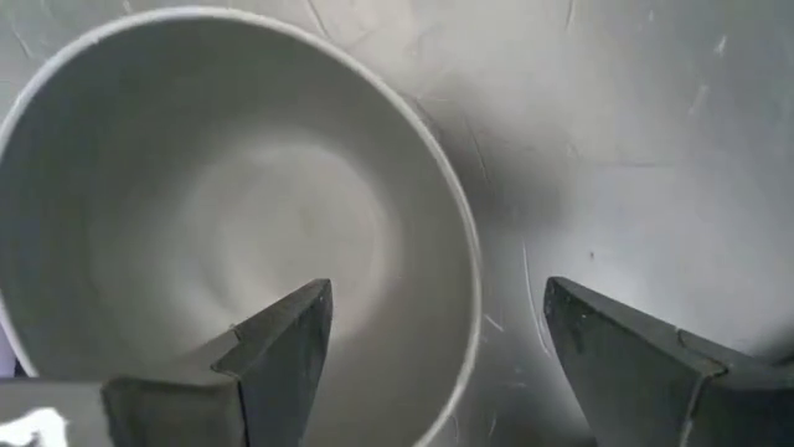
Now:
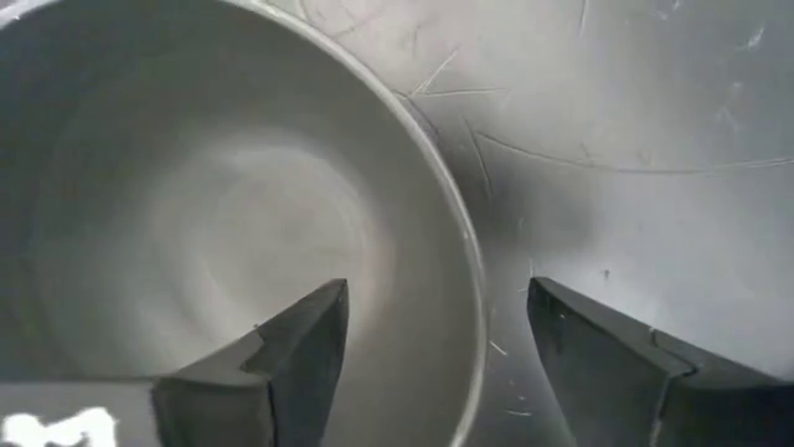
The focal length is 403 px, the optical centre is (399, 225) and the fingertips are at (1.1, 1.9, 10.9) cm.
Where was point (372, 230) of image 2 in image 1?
[383, 219]
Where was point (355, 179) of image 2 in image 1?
[368, 173]
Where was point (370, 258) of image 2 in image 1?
[380, 244]
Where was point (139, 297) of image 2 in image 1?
[179, 281]
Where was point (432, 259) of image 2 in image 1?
[437, 242]
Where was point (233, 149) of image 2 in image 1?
[259, 147]
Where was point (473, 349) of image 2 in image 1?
[468, 328]
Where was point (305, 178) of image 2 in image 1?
[323, 173]
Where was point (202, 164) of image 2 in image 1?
[231, 161]
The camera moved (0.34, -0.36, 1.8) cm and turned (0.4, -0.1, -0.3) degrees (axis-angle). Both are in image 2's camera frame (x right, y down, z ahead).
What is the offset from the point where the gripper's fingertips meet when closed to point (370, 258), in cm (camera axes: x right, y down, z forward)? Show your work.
In image 1: (380, 244)
Lens distortion: small
Corrected for the turn = (380, 244) rotated by (-0.4, 0.1, 0.3) degrees = (381, 247)
Shift in x = 381 - 370 = 11 px
Pixels from centre = 381 - 399 = -18 px
Depth = (focal length * move right - pixels from centre * move ahead) / shift = (403 * 0.34 - (-18) * 1.8) / 11 = (137.02 - (-32.4)) / 11 = 169.42 / 11 = 15.4 cm
Right of the camera = (x - centre x) * depth / focal length = (370 - 399) * 15.4 / 403 = -1.1 cm
Down from the camera = (y - centre y) * depth / focal length = (258 - 225) * 15.4 / 403 = 1.3 cm
Offset = (right, down, depth) - fingertips = (-1.1, 1.3, 15.4) - (1.1, 1.9, 10.9) = (-2.2, -0.6, 4.5) cm
Between the fingers? no
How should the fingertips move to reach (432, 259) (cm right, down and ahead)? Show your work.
In image 1: (437, 242)
Lens distortion: small
Corrected for the turn = (437, 242) rotated by (-0.4, 0.1, 0.3) degrees = (438, 245)
Shift in y = 245 - 259 = -14 px
Pixels from centre = 245 - 225 = 20 px
Depth = (focal length * move down - pixels from centre * move ahead) / shift = (403 * (-0.36) - 20 * 1.8) / (-14) = (-145.08 - 36) / (-14) = -181.08 / (-14) = 12.9 cm
Right of the camera = (x - centre x) * depth / focal length = (432 - 399) * 12.9 / 403 = 1.1 cm
Down from the camera = (y - centre y) * depth / focal length = (259 - 225) * 12.9 / 403 = 1.1 cm
Offset = (right, down, depth) - fingertips = (1.1, 1.1, 12.9) - (1.1, 1.9, 10.9) = (0.0, -0.8, 2.0) cm
Between the fingers? no
